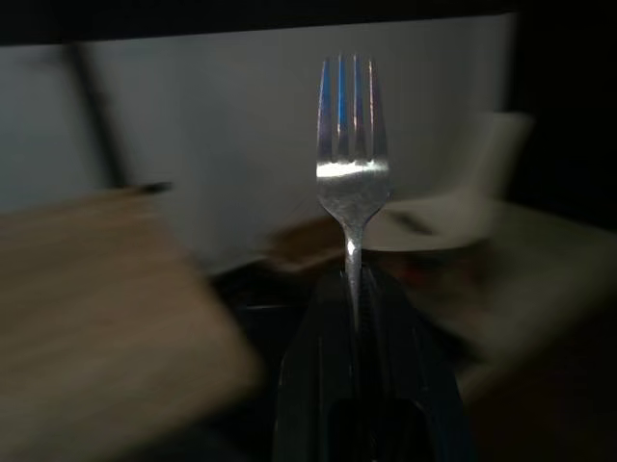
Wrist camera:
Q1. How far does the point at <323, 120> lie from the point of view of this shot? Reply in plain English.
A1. 5.2 in.

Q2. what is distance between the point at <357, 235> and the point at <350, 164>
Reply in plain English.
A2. My estimate is 1.0 in.

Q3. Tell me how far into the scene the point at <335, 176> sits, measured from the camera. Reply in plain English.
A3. That's 4.8 in.

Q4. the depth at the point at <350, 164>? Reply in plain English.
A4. Roughly 4.8 in from the viewpoint.

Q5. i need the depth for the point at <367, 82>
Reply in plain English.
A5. Depth: 5.3 in.

